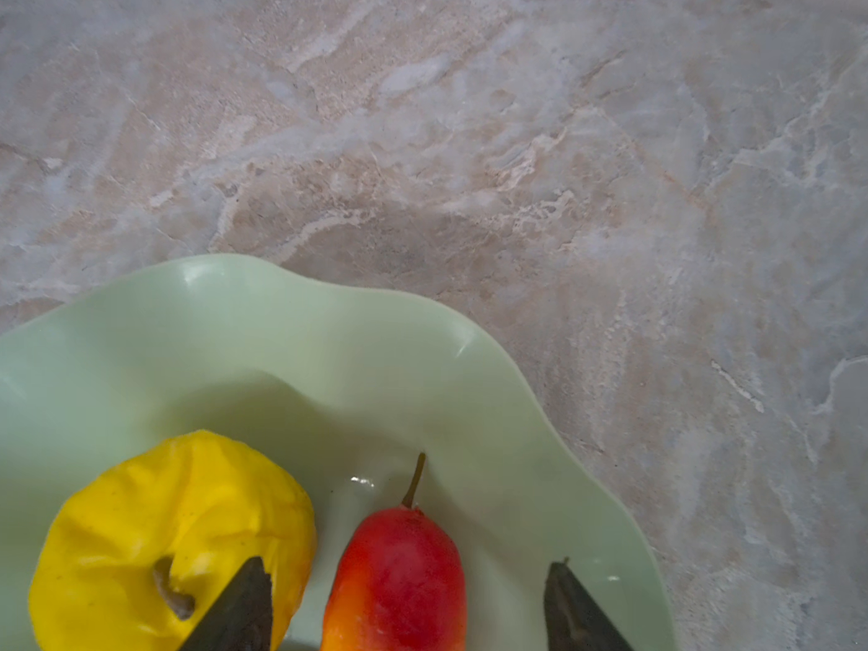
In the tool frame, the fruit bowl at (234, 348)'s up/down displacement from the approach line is 3 centimetres up.
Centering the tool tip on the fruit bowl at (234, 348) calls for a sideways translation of 6 centimetres left.
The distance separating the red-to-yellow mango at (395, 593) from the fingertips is 3 centimetres.
